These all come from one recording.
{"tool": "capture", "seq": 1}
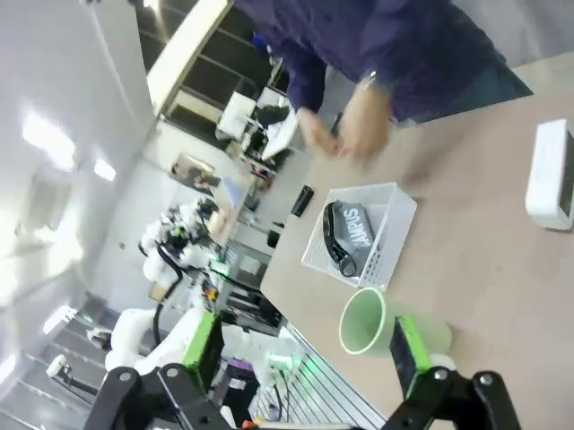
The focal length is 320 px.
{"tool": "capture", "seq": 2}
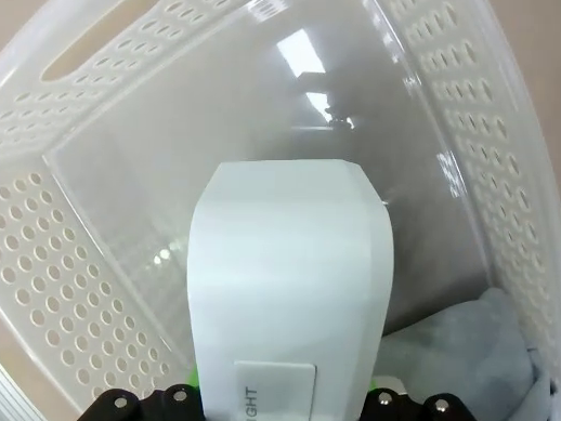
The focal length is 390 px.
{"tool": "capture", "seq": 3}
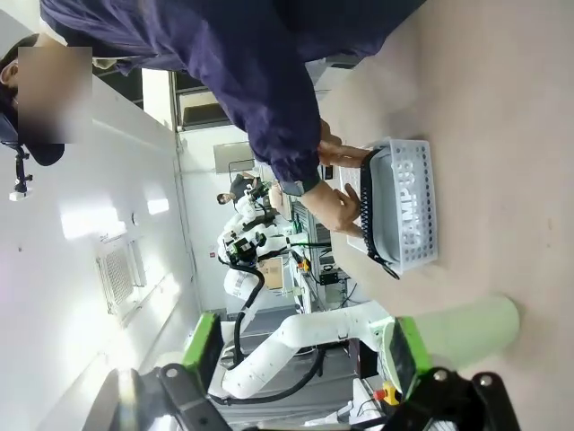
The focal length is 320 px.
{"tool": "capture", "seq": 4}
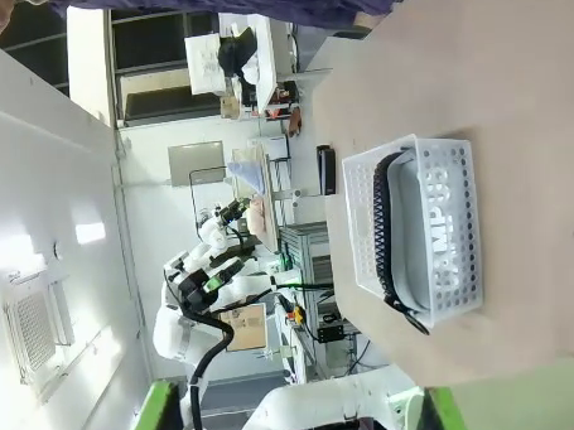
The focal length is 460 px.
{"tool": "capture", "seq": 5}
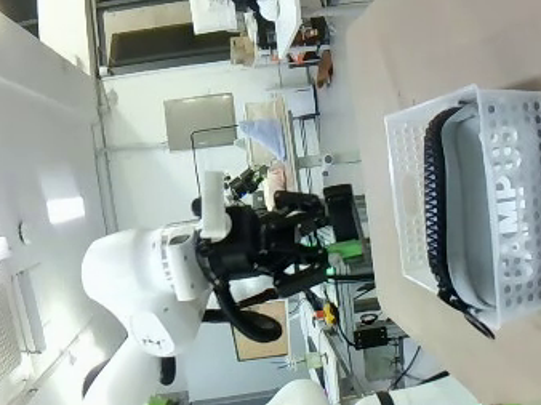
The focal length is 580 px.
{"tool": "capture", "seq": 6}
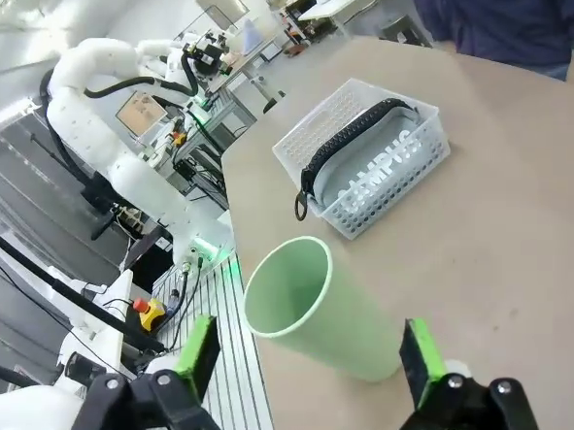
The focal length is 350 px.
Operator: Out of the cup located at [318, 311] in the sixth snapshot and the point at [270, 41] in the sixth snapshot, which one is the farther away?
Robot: point at [270, 41] in the sixth snapshot
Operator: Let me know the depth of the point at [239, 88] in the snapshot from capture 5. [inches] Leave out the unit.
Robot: 232.4
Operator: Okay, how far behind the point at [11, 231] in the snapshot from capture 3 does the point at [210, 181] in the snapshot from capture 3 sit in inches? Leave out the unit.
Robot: 171.2
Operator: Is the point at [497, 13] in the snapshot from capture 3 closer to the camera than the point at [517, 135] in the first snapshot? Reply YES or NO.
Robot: YES.
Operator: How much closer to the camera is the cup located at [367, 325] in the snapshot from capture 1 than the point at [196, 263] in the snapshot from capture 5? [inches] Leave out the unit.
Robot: 7.4
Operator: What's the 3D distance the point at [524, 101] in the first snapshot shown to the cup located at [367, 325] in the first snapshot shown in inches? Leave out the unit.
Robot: 18.7
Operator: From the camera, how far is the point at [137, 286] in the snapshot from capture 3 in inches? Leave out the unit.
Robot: 129.9
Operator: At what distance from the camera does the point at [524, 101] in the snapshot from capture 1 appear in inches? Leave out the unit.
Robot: 17.2
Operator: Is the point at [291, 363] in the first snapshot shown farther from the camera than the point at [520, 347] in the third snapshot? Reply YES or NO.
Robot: YES.
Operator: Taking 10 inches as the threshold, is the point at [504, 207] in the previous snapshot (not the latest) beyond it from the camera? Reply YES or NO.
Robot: YES.
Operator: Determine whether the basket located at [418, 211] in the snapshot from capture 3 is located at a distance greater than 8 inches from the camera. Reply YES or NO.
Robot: YES.
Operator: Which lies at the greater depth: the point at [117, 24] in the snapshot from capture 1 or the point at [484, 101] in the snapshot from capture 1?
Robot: point at [117, 24] in the snapshot from capture 1
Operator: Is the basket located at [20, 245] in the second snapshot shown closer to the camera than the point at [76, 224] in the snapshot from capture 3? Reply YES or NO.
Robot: YES.
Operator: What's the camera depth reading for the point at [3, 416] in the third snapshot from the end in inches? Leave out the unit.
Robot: 82.0
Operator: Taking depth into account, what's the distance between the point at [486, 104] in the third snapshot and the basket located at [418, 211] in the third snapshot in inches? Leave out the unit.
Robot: 8.3
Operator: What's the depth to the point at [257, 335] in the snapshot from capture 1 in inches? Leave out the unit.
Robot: 42.2
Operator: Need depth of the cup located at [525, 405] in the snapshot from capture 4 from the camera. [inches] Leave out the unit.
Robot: 11.4
